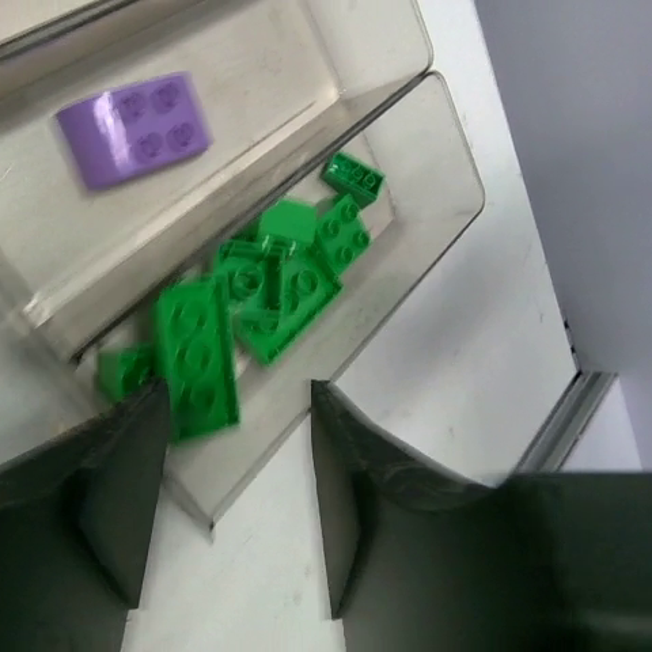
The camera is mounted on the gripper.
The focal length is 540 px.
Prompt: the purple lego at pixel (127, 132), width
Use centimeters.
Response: Roughly 3.2 centimeters.

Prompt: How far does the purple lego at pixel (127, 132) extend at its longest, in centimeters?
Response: It's about 5.5 centimeters long.

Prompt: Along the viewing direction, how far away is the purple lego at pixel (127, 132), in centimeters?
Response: I'd say 20.5 centimeters.

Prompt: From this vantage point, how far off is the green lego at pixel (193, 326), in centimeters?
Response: Depth: 21.4 centimeters.

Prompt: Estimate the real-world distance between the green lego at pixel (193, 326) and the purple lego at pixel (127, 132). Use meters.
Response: It comes to 0.080 meters.

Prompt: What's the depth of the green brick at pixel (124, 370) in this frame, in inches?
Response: I'd estimate 8.1 inches.

